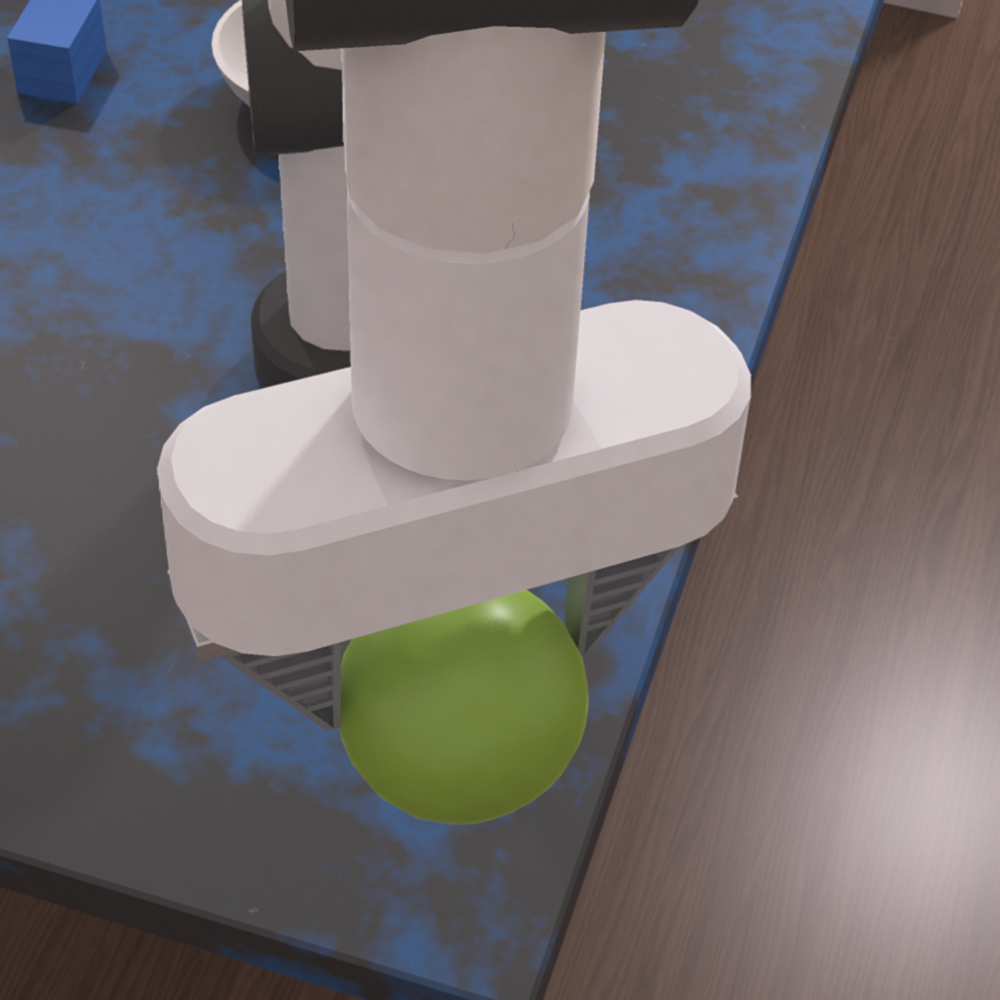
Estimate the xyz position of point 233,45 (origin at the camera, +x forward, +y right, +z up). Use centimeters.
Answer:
(113.1, -13.8, 23.6)

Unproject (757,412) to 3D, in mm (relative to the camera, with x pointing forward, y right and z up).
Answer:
(1850, 219, 74)

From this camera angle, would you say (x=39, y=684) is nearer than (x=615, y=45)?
Yes

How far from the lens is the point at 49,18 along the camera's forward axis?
112.2cm

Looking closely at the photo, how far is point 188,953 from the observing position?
1.504 meters

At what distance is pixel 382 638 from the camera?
0.523m

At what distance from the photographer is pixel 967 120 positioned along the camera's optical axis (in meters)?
2.109

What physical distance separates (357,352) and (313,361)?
523mm

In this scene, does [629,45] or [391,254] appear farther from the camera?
[629,45]

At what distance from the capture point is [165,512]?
0.461m

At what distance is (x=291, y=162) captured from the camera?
0.900 meters

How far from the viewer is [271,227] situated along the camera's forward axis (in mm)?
1076

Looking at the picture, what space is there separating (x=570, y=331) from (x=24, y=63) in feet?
2.457

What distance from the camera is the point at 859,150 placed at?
207.5 cm

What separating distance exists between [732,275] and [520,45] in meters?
0.693

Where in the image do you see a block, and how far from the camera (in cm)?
(57, 48), 110.8 cm

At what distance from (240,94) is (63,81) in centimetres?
9.9
